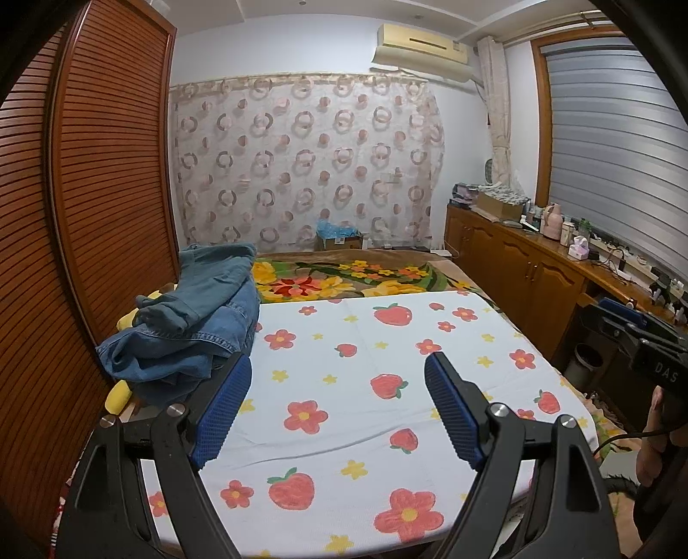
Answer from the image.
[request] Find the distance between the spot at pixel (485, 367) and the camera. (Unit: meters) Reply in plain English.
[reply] The camera is separated from the spot at pixel (485, 367) by 0.368m.
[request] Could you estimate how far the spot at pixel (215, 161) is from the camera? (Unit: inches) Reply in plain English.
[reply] Measured from the camera, the spot at pixel (215, 161) is 69.6in away.
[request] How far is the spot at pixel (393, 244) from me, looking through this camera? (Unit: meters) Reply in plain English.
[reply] Along the camera's viewing axis, the spot at pixel (393, 244) is 2.223m out.
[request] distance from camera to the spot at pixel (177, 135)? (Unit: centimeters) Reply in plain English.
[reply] From where the picture was taken, the spot at pixel (177, 135) is about 160.9cm away.
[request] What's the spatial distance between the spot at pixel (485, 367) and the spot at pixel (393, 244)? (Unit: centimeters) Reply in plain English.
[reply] Going straight from the spot at pixel (485, 367) to the spot at pixel (393, 244) covers 194.0cm.
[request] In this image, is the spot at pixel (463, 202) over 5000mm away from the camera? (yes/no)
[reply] no
